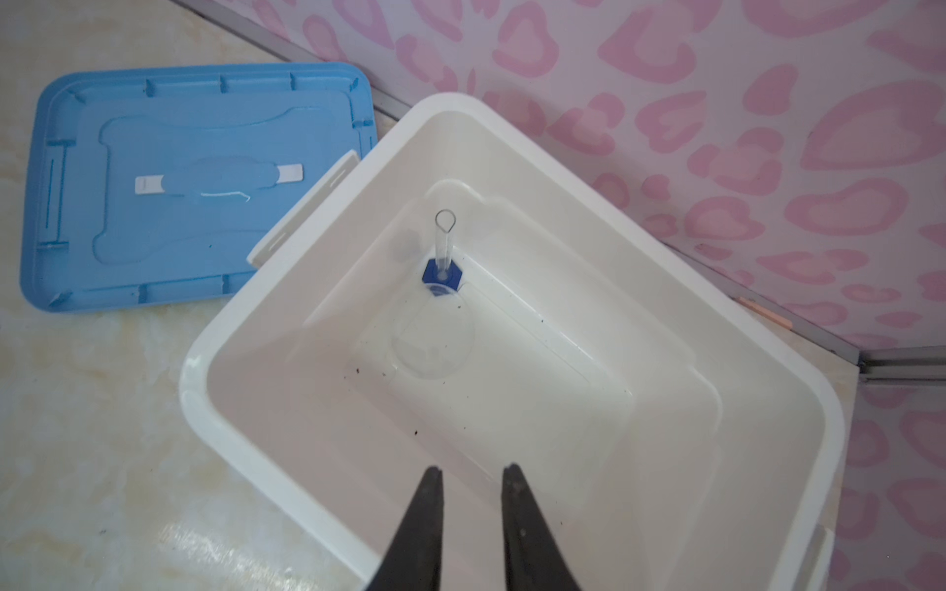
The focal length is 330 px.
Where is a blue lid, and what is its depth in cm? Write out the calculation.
Pixel: (175, 158)
Opposite edges: (191, 67), (203, 298)
Apparent size = sqrt((203 - 191)^2 + (298 - 67)^2) = 231 px
True size ≈ 24.7 cm
Distance = focal length * true size / apparent size = 330 * 24.7 / 231 = 35.3 cm
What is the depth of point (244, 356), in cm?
18.8
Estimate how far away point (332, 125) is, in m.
0.38
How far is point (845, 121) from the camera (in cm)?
23.7
